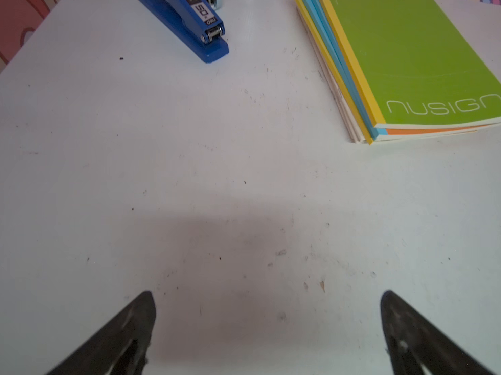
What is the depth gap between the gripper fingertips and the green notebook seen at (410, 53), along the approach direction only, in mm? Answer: roughly 199 millimetres
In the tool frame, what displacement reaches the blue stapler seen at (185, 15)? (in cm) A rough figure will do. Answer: left: 8 centimetres, then up: 12 centimetres, then forward: 20 centimetres
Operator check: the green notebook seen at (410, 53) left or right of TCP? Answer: right
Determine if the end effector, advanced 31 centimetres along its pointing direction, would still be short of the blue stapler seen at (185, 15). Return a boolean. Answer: false
